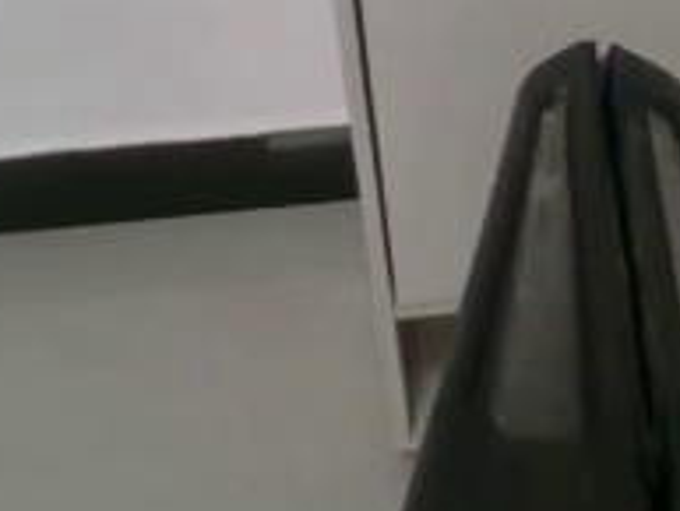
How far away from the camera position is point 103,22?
0.676m

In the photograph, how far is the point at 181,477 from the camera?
0.644 meters

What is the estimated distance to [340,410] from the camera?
657mm

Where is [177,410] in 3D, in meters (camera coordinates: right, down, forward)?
(-0.086, 0.084, 0.671)

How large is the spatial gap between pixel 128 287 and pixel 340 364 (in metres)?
0.144

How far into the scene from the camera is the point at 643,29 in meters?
0.445

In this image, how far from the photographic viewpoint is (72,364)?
69.8cm

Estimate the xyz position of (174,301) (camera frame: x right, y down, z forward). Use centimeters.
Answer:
(-9.4, 2.5, 71.5)

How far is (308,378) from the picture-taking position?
2.208 feet

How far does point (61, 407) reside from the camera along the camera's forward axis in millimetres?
681

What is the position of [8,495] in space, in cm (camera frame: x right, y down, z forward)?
(-16.9, 12.3, 65.0)

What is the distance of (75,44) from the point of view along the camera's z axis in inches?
26.95

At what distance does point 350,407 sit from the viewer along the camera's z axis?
0.658 meters
